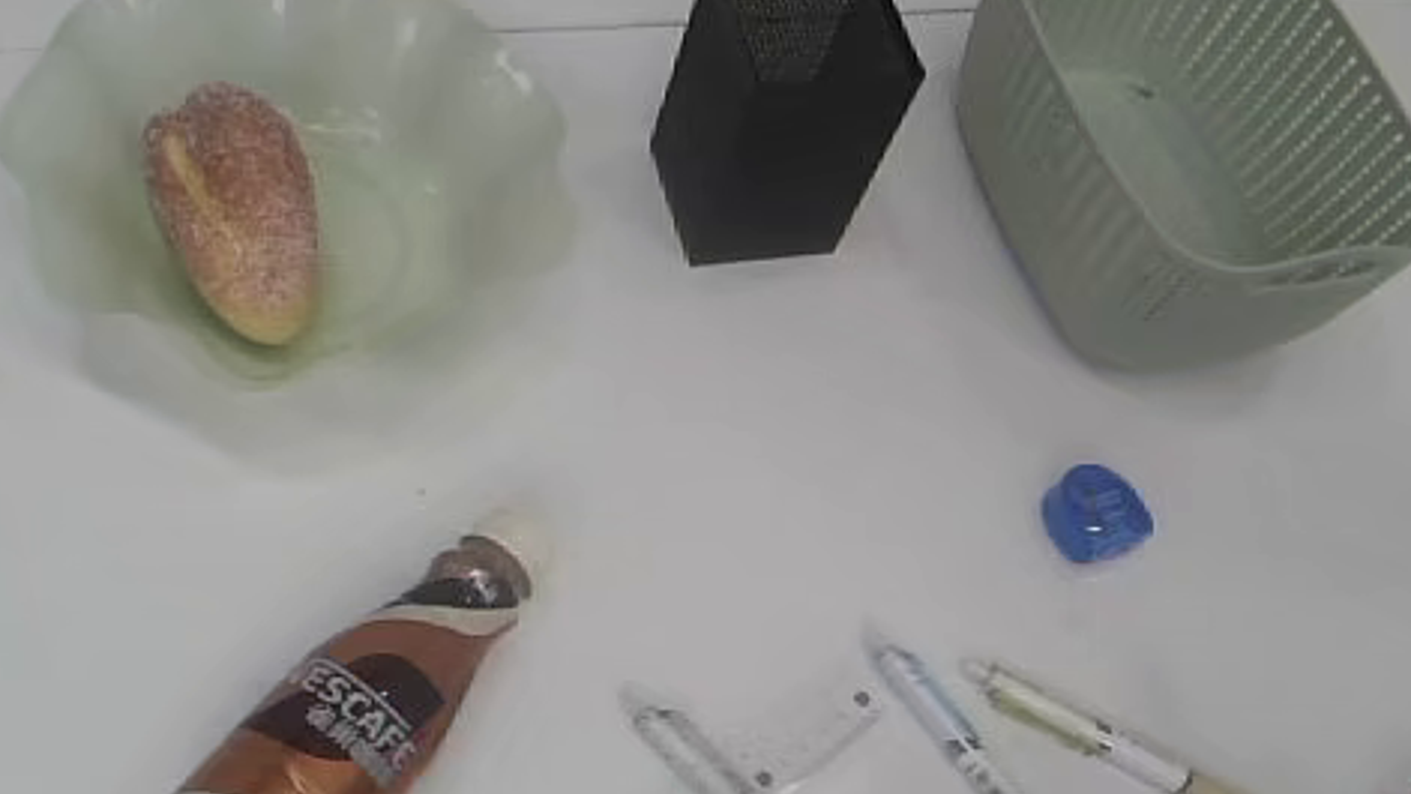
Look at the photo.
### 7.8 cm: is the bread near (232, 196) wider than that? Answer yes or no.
no

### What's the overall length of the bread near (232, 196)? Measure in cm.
9.7

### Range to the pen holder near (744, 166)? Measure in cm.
59.7

